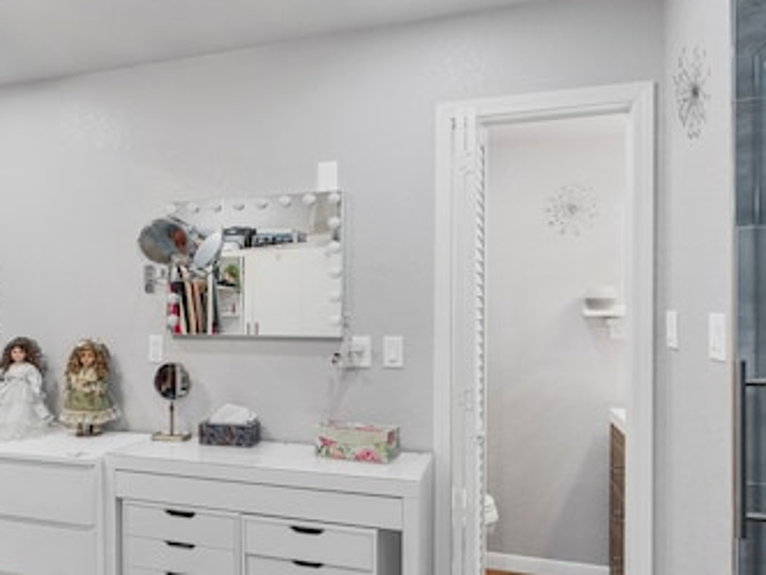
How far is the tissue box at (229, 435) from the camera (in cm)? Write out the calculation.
Edge pixels: (197, 435), (261, 433)
True size ≈ 27.1 cm
Size in the image = √((261 - 197)² + (435 - 433)²) = 64 px
Focal length ≈ 630 px
Depth = focal length × true size / size in the image = 630 × 27.1 / 64 = 266.8 cm
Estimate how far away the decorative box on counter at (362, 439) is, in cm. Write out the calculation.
Edge pixels: (316, 438), (400, 446)
True size ≈ 32.3 cm
Size in the image = √((400 - 316)² + (446 - 438)²) = 84 px
Depth = focal length × true size / size in the image = 630 × 32.3 / 84 = 242.2 cm
